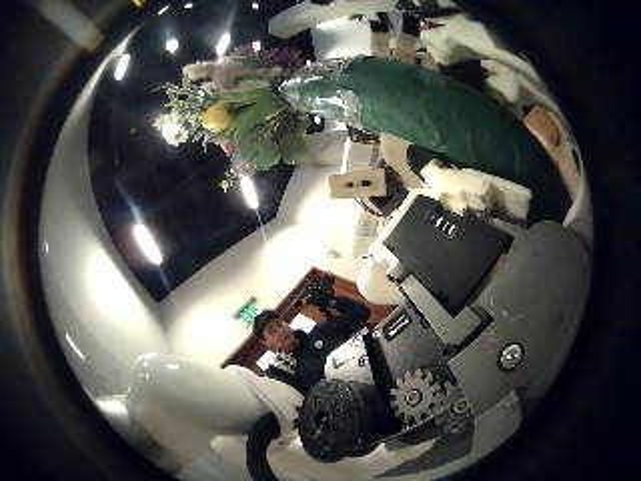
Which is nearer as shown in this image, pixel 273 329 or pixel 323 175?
pixel 273 329

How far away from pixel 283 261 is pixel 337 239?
86.9 cm

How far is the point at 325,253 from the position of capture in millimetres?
2165

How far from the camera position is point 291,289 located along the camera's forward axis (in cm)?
172.1

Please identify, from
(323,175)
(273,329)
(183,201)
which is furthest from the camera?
(323,175)

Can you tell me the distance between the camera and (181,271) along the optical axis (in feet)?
6.259

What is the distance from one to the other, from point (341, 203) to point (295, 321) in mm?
1822

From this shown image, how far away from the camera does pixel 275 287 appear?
1765 millimetres

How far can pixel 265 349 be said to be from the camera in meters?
1.198

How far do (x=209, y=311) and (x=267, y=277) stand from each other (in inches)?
33.80

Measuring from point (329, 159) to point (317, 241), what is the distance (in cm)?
136.4

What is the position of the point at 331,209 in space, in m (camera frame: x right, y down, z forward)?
(0.258, -0.457, 2.457)

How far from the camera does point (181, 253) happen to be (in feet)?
6.236

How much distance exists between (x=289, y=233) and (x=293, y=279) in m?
1.034

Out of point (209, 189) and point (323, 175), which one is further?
point (323, 175)

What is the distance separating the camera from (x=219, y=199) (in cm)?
227.9

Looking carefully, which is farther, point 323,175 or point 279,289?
point 323,175

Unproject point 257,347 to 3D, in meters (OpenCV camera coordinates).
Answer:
(-0.567, 1.072, 1.208)

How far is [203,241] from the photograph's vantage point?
2.192 meters

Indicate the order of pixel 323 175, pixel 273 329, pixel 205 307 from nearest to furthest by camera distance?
pixel 273 329, pixel 205 307, pixel 323 175

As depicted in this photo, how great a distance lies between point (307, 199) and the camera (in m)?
2.755

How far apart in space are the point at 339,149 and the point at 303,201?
112.5cm

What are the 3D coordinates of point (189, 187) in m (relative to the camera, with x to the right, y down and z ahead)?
(-1.949, -0.769, 1.833)
